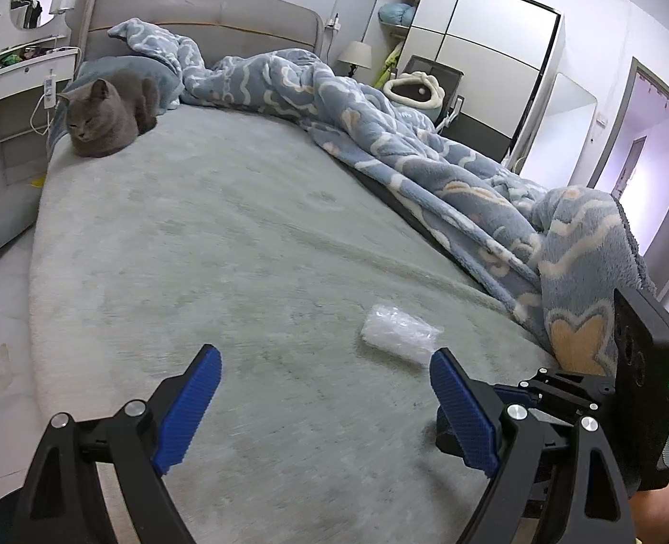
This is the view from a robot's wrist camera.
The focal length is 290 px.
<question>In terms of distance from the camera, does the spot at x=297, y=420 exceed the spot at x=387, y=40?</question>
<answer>No</answer>
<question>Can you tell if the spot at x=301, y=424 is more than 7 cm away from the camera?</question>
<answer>Yes</answer>
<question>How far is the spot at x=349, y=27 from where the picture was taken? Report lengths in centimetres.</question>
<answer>177.2 cm</answer>
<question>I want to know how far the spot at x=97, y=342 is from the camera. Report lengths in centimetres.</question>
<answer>15.7 cm</answer>
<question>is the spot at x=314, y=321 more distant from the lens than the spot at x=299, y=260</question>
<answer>No</answer>
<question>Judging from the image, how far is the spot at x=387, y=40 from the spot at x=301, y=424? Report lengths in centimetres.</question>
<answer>299.0 cm</answer>
